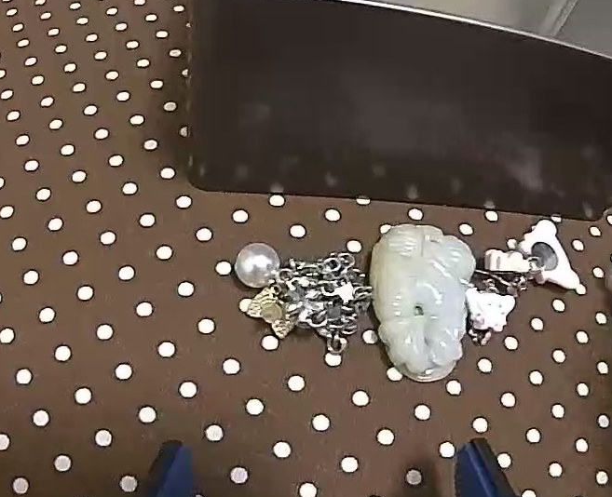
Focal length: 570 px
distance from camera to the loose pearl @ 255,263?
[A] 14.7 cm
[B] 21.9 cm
A
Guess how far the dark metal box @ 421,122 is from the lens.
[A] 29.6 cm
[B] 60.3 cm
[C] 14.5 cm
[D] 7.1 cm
C
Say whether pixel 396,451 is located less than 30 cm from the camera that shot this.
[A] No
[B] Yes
B
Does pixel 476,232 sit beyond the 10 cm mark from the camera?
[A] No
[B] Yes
B
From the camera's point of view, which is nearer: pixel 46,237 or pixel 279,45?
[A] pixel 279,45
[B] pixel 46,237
A
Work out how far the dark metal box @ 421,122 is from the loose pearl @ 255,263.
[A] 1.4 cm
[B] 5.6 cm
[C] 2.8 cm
B
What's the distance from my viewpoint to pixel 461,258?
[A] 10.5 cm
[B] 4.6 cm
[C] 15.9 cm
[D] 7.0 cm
C
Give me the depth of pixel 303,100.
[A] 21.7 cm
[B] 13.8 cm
B
